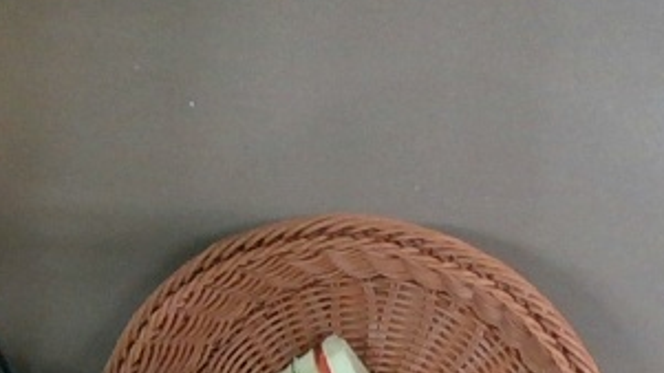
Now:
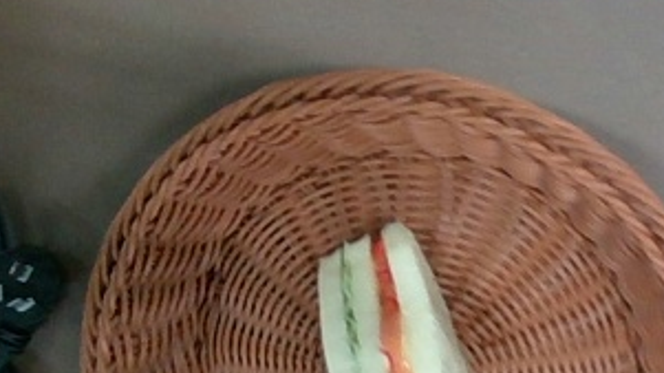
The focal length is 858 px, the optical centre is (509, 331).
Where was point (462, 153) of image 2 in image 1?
[378, 272]
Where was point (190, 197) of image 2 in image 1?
[165, 339]
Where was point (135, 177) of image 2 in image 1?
[119, 331]
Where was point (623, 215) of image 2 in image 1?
[505, 301]
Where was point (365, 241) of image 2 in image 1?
[310, 354]
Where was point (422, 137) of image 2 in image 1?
[343, 265]
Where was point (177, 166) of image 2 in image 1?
[151, 316]
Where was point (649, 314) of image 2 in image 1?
out of view
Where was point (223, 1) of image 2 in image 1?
[176, 183]
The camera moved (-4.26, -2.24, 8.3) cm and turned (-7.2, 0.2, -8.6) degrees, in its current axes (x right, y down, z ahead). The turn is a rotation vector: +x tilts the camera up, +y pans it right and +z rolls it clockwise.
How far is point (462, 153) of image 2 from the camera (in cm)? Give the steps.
Match in image 1: (378, 272)
Lens distortion: small
Without the rotation = (378, 272) rotated by (7.2, -0.2, 8.6) degrees = (391, 143)
Parallax in x = 391 - 462 = -71 px
Pixels from centre = 391 - 509 = -118 px
Depth = (focal length * move right - pixels from centre * move ahead) / parallax = (858 * (-4.26) - (-118) * 8.3) / (-71) = (-3655.08 - (-979.4)) / (-71) = -2675.68 / (-71) = 37.7 cm
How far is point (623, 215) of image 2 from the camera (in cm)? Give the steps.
Match in image 1: (505, 301)
Lens distortion: small
Without the rotation = (505, 301) rotated by (7.2, -0.2, 8.6) degrees = (515, 192)
Parallax in x = 515 - 623 = -108 px
Pixels from centre = 515 - 509 = 6 px
Depth = (focal length * move right - pixels from centre * move ahead) / parallax = (858 * (-4.26) - 6 * 8.3) / (-108) = (-3655.08 - 49.8) / (-108) = -3704.88 / (-108) = 34.3 cm
